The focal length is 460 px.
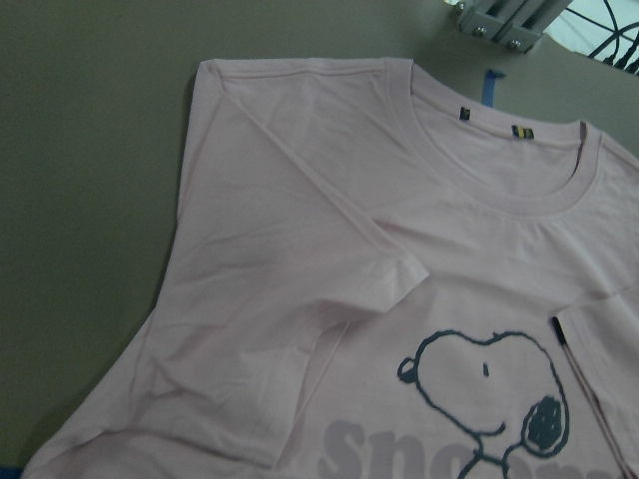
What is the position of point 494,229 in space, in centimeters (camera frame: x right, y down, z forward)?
(12.6, -1.0, 33.6)

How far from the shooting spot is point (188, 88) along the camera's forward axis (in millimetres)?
309

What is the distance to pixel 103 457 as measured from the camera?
0.23 metres

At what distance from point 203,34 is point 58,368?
23.4 cm

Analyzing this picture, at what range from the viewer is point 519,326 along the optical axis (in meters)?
0.32

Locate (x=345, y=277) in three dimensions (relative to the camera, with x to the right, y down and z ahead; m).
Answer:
(0.016, 0.023, 0.294)

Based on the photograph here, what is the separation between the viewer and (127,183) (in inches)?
10.99

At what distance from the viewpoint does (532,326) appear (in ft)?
1.05

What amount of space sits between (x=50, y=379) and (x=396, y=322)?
7.74 inches

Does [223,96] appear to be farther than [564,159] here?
No

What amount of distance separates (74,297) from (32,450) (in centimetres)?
7.7

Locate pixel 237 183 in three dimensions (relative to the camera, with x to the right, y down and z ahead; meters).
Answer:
(-0.053, -0.038, 0.296)

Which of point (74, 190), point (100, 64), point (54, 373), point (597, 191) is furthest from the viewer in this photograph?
point (597, 191)

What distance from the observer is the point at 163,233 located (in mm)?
276

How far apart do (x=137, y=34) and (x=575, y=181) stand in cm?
34.4

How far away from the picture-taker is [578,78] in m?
0.41

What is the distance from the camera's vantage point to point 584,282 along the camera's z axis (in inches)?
13.42

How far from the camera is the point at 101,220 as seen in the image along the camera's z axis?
0.882 ft

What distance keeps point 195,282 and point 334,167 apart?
0.399 feet

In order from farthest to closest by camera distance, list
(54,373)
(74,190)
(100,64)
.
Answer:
(100,64) > (74,190) > (54,373)

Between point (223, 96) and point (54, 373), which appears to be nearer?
point (54, 373)

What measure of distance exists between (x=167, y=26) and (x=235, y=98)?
0.231 feet

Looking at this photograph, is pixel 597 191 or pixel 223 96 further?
pixel 597 191
